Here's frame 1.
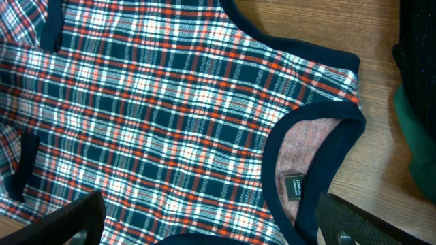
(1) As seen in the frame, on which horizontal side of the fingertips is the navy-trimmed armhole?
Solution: right
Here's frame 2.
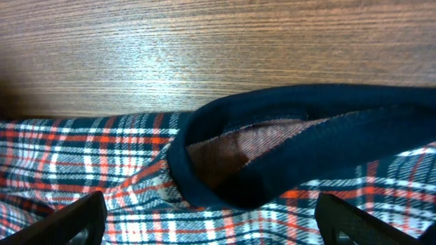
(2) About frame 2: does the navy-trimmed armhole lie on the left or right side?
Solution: right
